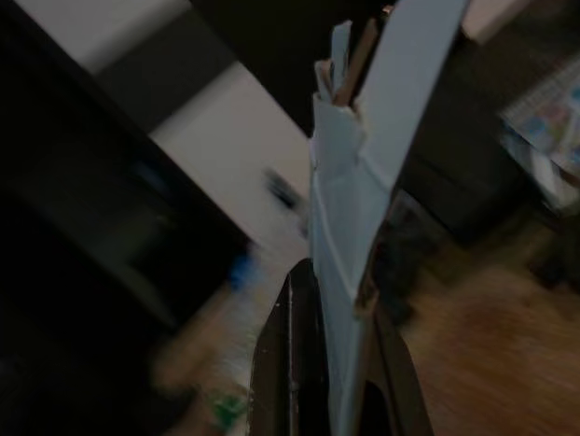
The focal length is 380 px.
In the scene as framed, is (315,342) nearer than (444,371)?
Yes

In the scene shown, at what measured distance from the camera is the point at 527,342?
18.3cm

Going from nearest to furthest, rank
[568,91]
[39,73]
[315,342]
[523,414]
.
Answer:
1. [315,342]
2. [523,414]
3. [568,91]
4. [39,73]

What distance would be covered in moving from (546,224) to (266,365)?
0.729 ft

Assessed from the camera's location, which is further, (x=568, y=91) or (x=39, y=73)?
(x=39, y=73)

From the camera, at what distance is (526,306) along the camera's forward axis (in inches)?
7.78

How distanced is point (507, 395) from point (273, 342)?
0.15 m

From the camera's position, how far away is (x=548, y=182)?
207 mm

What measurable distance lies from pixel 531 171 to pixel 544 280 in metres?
0.06

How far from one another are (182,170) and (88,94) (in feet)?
0.84

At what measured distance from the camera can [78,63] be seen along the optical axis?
80.6 centimetres

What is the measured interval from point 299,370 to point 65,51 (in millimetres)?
959

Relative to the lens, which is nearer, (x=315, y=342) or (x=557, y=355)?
(x=315, y=342)

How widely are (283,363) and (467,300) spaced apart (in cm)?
19.8

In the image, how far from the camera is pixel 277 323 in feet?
0.25

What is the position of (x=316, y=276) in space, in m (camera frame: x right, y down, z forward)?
(0.006, 0.013, 0.084)

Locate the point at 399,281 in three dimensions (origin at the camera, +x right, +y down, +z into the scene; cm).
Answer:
(7.7, 4.5, 26.6)

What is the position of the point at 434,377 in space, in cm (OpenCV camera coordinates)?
(7.8, 8.6, 20.4)

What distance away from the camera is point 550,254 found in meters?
0.21

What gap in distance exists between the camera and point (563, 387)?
6.19 inches

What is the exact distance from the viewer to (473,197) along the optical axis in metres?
0.24

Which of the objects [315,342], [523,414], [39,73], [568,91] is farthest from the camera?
[39,73]

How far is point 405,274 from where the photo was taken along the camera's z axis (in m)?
0.27
